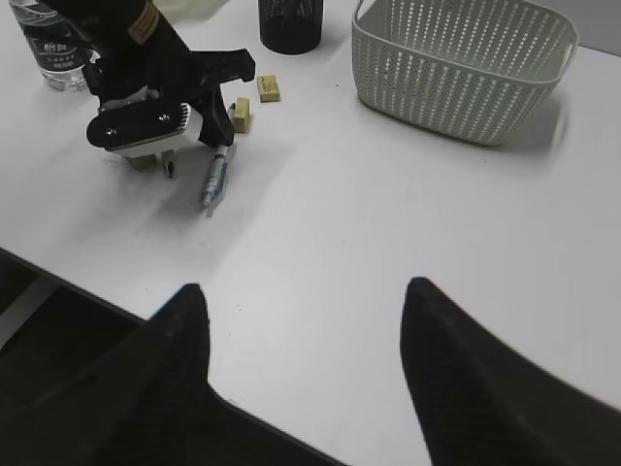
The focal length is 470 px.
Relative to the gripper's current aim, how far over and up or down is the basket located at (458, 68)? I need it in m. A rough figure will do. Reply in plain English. Lining up the fingers on the basket means moving them 0.14 m right and 0.02 m up.
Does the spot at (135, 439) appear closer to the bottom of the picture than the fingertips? Yes.
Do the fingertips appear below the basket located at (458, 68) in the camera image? Yes.
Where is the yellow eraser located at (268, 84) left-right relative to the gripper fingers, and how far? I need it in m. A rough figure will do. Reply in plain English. The side-to-side move that centers the gripper on the yellow eraser located at (268, 84) is 0.04 m left.
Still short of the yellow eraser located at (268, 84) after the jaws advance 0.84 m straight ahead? no
